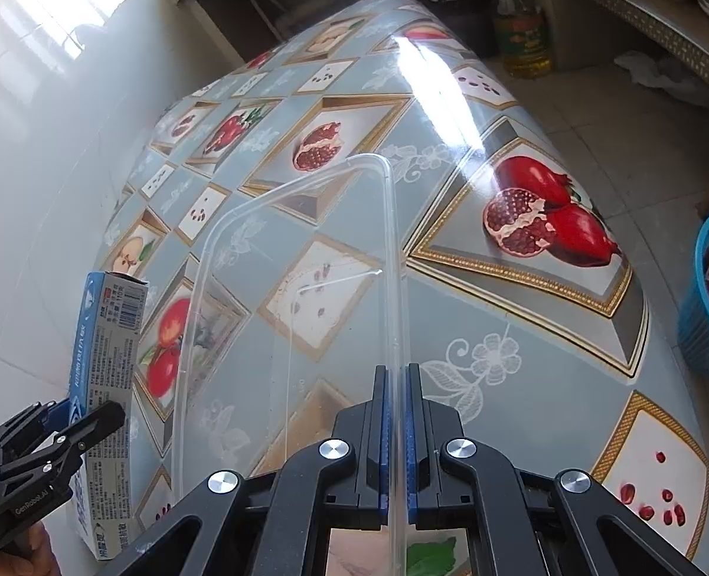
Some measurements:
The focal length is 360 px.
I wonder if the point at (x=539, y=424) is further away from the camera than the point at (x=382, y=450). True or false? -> true
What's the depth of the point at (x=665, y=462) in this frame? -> 9.0 cm
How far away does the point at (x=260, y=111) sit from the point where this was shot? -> 41.2 cm
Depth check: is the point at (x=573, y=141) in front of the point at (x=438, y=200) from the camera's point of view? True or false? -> false
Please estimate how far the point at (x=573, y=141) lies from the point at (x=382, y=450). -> 90.3 cm
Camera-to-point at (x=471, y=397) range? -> 14.4 cm
